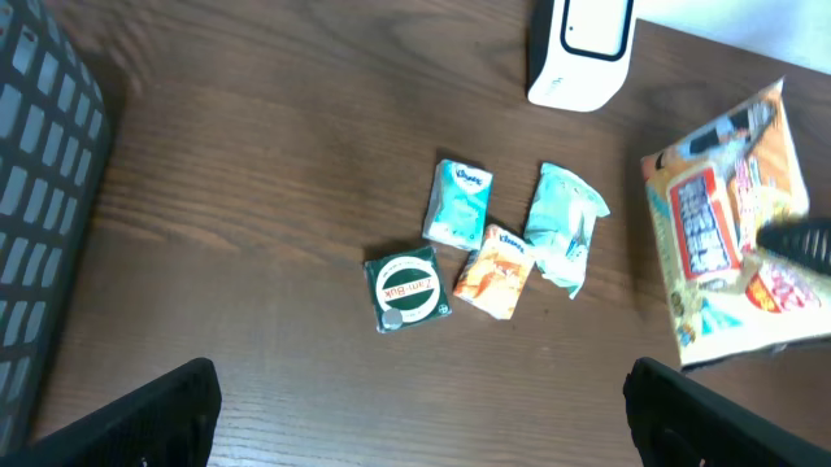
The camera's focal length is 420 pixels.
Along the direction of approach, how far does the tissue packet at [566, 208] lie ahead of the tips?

11.8 inches

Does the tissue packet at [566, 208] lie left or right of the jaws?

Right

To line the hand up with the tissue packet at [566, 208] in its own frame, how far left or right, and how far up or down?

5.5 inches to the right; 3.2 inches down

